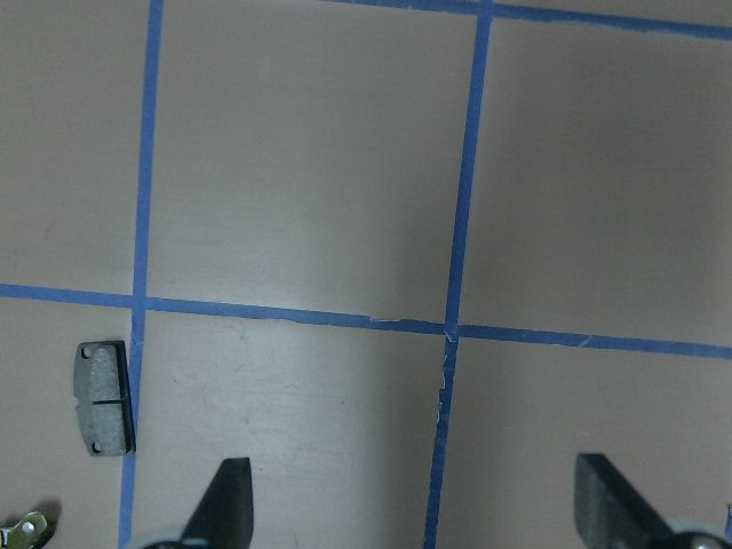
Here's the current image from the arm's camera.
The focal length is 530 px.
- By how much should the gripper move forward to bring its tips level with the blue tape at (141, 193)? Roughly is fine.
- It's 25 cm.
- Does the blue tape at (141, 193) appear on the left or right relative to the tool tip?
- The answer is left.
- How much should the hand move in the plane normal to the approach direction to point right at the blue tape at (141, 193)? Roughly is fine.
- It's 19 cm left and 9 cm up.
